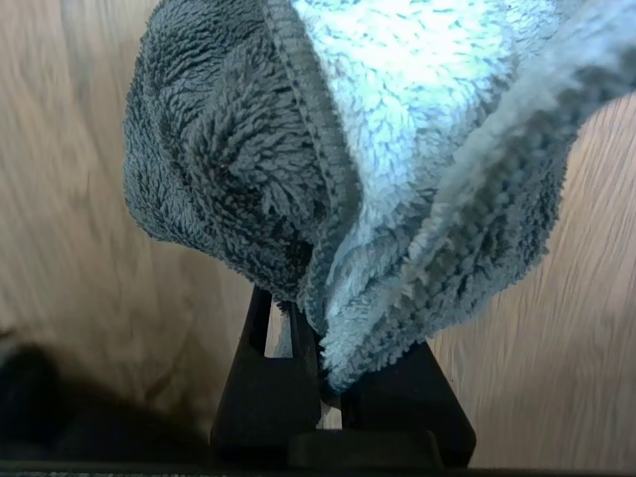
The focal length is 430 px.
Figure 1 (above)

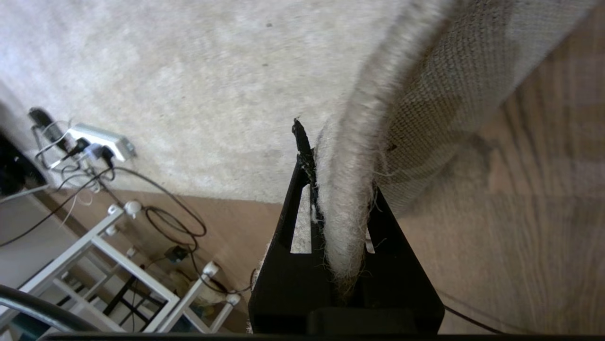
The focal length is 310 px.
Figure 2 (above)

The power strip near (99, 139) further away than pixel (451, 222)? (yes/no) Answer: yes
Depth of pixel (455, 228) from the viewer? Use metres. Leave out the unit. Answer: 0.411
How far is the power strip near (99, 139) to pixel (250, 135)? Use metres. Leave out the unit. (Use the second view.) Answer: 0.470
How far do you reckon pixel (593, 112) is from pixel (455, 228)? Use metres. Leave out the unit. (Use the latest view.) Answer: 0.202
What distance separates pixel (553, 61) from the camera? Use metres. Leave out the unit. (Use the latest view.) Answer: 0.245
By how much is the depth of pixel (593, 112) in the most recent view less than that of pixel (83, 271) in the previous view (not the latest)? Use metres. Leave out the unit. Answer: 0.202
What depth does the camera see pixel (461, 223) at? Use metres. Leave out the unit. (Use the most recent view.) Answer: 0.402
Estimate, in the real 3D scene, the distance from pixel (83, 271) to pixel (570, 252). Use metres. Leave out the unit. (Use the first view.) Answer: 0.537
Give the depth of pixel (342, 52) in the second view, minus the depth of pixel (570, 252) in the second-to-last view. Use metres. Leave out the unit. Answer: -0.164
